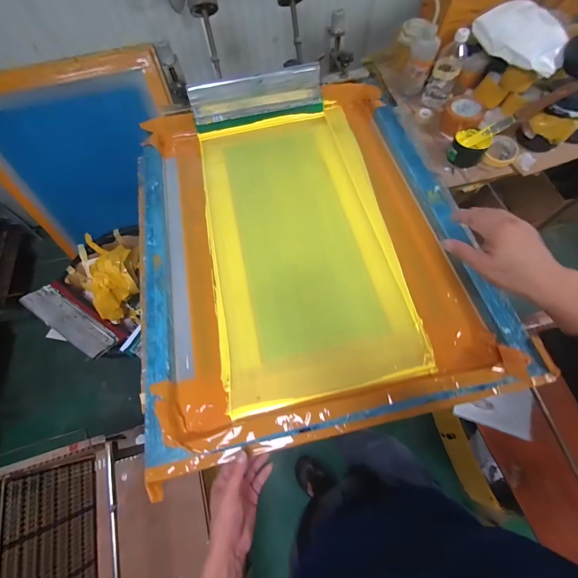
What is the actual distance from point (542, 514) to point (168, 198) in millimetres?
1267

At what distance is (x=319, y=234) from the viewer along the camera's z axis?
658 mm

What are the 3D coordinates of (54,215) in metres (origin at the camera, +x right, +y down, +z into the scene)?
(-1.182, -0.371, 1.424)

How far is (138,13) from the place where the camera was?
95.2cm

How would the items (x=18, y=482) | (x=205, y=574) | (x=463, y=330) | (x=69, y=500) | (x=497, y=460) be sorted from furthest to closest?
(x=497, y=460) > (x=69, y=500) > (x=18, y=482) > (x=463, y=330) > (x=205, y=574)

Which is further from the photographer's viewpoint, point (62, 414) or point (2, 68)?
point (62, 414)

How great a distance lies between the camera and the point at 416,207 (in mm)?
673

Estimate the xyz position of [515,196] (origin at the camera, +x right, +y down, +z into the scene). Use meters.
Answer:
(1.290, -0.528, 1.608)

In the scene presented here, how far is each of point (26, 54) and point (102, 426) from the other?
164.3 cm

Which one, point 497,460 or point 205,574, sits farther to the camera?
point 497,460

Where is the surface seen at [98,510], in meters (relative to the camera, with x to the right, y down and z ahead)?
(-0.533, 0.617, 0.788)

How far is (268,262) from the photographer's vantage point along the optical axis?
0.635m

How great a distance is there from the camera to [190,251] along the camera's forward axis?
2.180ft

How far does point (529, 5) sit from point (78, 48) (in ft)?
4.823

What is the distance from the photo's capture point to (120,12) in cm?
102.7

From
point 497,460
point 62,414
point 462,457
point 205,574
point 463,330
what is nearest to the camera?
point 205,574

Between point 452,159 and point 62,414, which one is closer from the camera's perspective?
point 452,159

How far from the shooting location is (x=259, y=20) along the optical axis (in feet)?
3.523

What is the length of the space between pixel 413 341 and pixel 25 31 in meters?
1.620

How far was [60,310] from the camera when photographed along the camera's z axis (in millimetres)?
956

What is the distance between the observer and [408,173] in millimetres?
701

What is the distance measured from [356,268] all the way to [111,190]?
1.476 m

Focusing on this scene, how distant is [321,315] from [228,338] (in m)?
0.194
